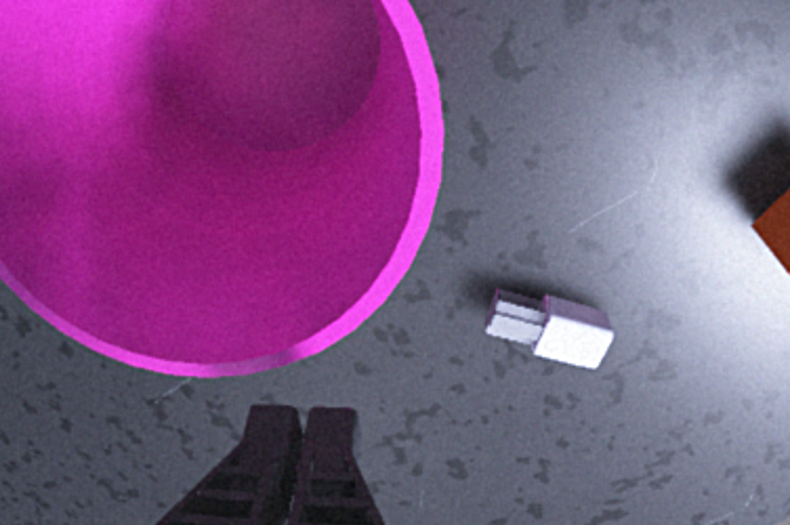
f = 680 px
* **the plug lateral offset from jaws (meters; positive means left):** -0.052
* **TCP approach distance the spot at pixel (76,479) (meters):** 0.069
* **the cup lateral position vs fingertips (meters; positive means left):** +0.045
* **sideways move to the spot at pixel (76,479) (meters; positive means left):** +0.137
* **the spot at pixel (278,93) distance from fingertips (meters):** 0.091
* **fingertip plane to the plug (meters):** 0.068
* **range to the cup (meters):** 0.163
